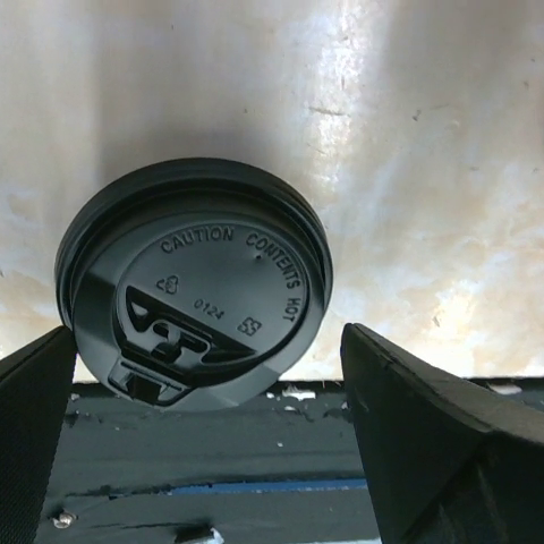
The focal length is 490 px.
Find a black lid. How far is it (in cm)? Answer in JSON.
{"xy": [194, 266], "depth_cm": 13.8}
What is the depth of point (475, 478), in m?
0.07
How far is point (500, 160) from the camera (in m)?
0.15
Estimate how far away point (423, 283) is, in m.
0.17
